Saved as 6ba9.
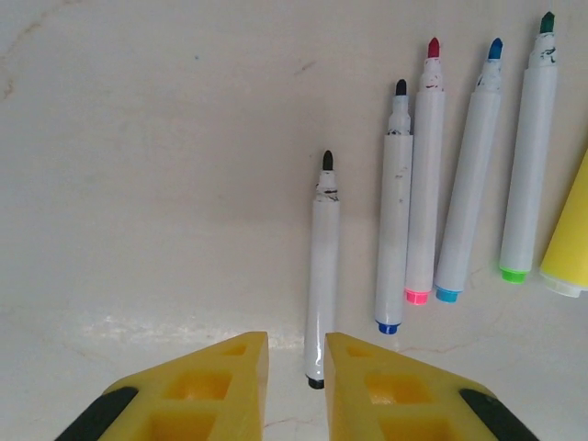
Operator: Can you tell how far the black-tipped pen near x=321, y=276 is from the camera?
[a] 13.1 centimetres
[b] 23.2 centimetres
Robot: a
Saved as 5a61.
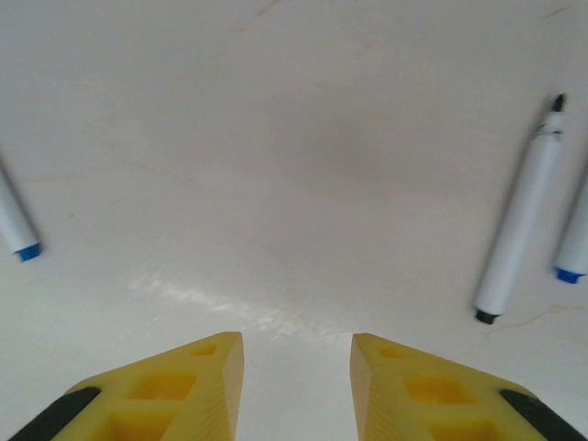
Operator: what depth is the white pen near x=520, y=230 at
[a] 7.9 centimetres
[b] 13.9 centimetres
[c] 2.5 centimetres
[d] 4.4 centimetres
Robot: b
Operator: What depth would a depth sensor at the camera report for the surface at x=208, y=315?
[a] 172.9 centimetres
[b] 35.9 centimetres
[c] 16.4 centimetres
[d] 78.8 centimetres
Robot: c
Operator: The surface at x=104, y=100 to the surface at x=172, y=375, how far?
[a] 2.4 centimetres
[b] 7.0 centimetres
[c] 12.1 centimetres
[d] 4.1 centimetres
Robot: c
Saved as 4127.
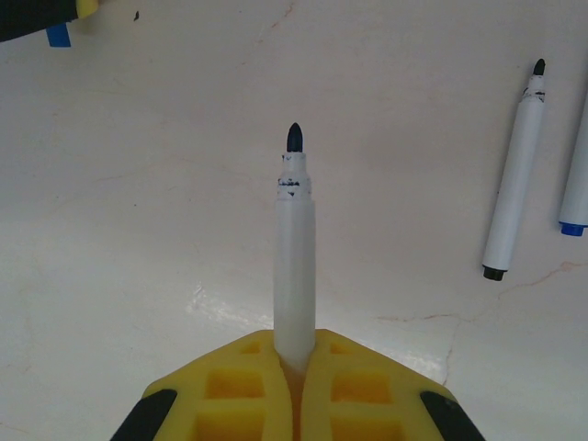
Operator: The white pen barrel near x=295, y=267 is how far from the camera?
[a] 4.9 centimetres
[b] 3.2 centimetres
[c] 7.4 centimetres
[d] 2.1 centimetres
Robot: c
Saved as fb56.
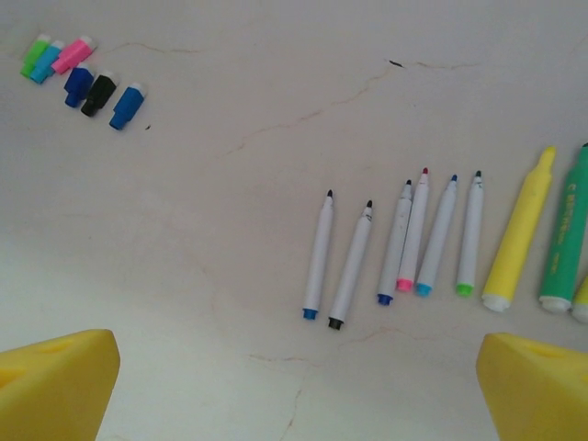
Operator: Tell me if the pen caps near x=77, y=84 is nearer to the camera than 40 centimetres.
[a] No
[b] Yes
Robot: b
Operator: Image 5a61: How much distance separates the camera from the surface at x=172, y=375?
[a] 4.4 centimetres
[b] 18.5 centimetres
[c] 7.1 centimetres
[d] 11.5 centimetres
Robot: c
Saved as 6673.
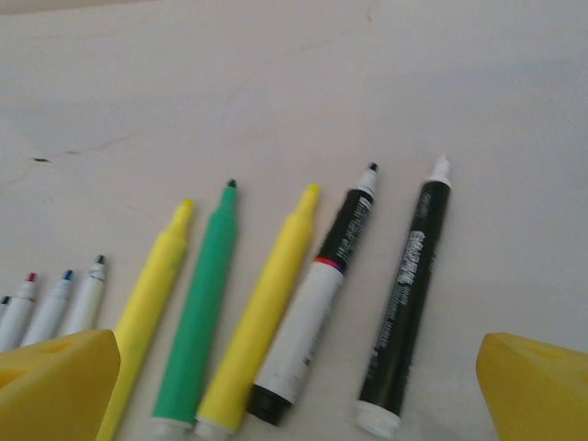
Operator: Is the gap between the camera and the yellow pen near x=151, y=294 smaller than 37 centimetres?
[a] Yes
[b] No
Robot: a
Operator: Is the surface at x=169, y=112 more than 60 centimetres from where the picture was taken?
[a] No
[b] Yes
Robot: a
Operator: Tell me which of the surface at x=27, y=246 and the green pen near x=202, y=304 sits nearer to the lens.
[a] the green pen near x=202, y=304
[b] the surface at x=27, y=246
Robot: a
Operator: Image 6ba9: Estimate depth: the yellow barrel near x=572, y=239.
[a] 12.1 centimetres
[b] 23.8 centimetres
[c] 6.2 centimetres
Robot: a
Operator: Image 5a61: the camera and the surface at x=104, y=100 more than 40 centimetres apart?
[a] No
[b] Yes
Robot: a
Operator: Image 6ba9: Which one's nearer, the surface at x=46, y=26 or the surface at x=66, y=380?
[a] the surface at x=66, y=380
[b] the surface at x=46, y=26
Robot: b
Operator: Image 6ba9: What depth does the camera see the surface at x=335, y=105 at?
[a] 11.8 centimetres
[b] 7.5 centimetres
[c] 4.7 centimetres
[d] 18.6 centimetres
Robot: a
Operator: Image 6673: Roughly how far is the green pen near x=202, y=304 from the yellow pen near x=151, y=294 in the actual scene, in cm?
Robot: 2.6 centimetres
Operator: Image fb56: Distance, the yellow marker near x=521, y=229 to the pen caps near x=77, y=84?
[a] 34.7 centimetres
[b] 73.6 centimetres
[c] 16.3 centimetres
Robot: a
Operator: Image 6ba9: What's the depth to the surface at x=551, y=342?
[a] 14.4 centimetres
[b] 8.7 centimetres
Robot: a
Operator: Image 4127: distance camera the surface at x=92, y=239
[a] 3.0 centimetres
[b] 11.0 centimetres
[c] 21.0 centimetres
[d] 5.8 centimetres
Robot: c
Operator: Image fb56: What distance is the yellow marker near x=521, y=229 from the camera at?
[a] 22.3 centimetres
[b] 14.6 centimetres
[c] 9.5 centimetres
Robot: a
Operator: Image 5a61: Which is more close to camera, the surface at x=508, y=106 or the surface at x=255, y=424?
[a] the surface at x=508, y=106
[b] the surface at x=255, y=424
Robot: a
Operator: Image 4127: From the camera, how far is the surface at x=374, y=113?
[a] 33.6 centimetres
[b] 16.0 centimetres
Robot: b
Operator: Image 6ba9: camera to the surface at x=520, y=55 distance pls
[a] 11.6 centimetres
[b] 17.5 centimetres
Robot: a
